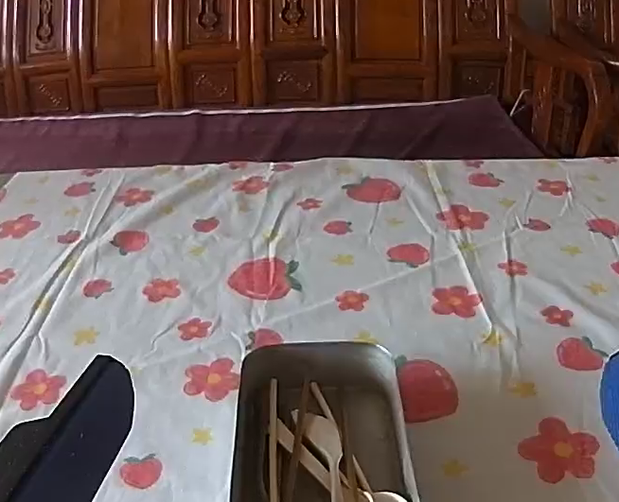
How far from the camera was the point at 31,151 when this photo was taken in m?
1.269

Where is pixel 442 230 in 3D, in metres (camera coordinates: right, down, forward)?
(0.167, -0.025, 0.721)

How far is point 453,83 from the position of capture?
1454 mm

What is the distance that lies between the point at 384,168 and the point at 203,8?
832mm

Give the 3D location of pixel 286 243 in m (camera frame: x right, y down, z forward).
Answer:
(-0.028, -0.009, 0.709)

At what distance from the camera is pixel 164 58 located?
1.449 m

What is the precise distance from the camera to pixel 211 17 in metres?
1.414

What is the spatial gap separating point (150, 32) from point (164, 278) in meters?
1.021

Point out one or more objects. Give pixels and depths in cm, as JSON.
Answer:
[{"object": "rectangular metal tray", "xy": [256, 497], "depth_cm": 40.2}, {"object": "carved wooden bench", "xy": [219, 6], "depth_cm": 140.4}, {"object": "tablecloth", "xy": [465, 270], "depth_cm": 64.4}]

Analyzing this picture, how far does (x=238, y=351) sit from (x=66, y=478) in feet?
1.530

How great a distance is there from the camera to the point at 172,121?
1.379 metres

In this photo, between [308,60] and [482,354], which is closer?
[482,354]

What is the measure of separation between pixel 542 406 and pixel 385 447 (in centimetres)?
14.4

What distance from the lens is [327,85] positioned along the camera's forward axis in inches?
57.70

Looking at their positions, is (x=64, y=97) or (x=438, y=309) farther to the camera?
(x=64, y=97)

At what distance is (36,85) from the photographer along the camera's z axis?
4.859ft

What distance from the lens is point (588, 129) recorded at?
0.957m

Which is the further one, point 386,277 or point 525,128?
point 525,128
